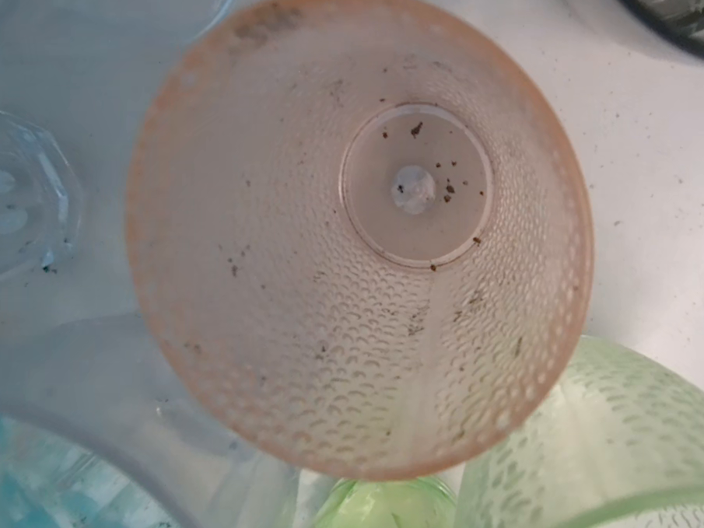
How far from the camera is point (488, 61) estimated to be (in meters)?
0.070

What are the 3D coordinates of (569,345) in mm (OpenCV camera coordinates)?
(34, 12, 77)

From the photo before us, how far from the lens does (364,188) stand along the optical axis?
0.523 ft

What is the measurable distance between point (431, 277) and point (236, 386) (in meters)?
0.075

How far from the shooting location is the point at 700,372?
0.148m

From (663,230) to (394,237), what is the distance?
0.080 meters

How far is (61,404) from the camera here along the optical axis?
0.092 metres

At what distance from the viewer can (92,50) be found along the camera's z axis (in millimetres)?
168

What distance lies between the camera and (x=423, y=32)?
0.234 ft

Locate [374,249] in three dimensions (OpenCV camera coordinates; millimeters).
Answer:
(9, -4, 161)

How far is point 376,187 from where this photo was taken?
158mm

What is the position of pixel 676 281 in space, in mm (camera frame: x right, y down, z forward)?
(98, 5, 143)

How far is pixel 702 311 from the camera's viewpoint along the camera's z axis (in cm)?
14.3

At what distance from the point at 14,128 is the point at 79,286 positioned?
0.047 meters

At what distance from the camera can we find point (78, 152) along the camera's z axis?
0.583ft
